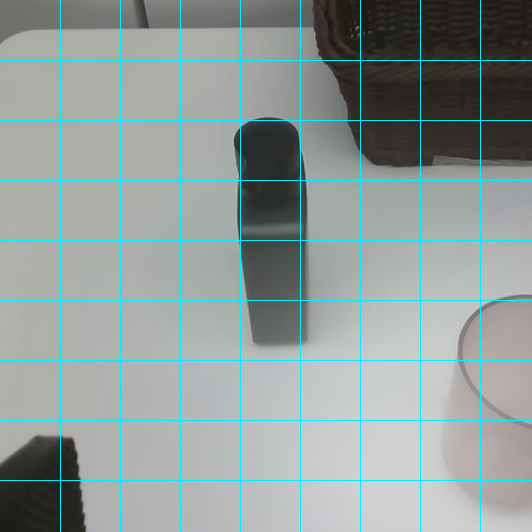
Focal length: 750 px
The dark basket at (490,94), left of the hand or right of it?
right
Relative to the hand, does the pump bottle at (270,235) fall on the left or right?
left
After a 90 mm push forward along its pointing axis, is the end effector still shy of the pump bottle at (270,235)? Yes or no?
yes
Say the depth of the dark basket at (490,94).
about 466 mm
